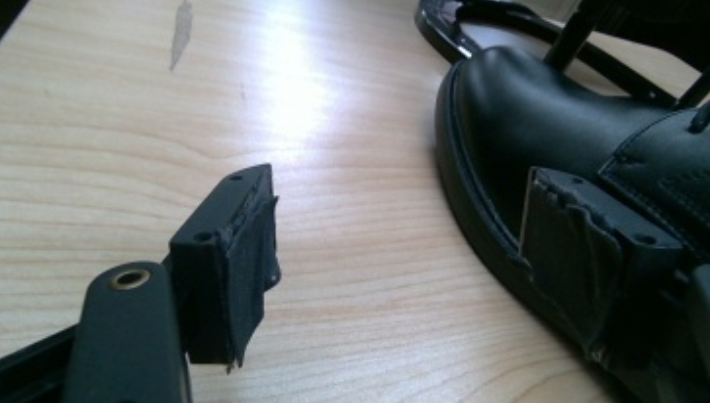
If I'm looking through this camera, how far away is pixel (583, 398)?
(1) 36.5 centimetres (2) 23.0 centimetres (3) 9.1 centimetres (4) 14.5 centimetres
4
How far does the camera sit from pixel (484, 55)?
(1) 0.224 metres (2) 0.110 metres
1
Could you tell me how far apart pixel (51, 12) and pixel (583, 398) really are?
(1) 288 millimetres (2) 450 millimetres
1
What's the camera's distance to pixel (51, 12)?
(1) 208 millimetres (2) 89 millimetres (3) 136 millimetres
1
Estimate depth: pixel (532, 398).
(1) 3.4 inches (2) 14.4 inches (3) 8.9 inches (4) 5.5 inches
4
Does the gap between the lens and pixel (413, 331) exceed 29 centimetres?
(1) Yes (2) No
2
